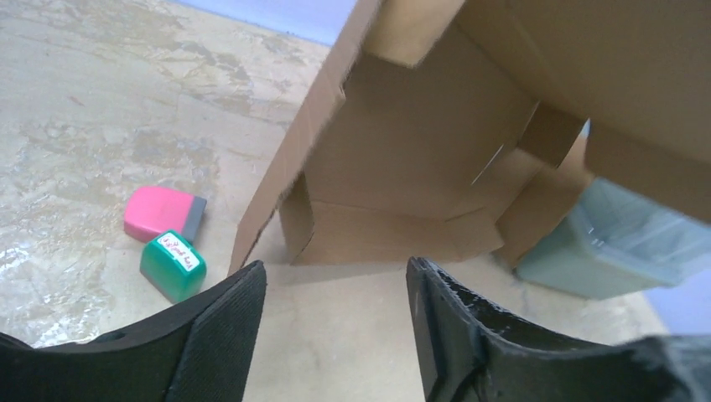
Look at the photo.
please estimate depth for the spot at pixel [140, 348]
Give it in centimetres. Round it.
6 cm.
please estimate depth for the spot at pixel [26, 168]
Give it in centimetres. Round it.
26 cm.
please estimate depth for the spot at pixel [443, 142]
Give it in centimetres. Round it.
35 cm.
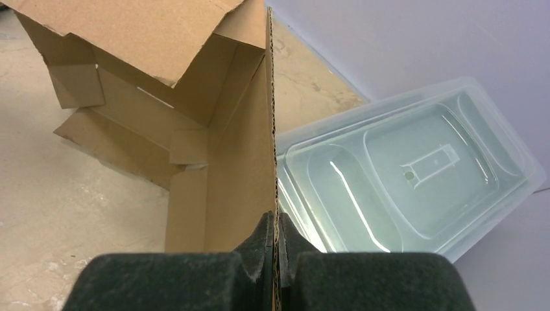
please estimate depth for the spot at pixel [368, 70]
Give it in centimetres. Round it.
63 cm.
please estimate depth for the spot at pixel [38, 241]
Give it in centimetres. Round it.
34 cm.
please estimate depth for the spot at pixel [310, 50]
Give it in centimetres. Round it.
65 cm.
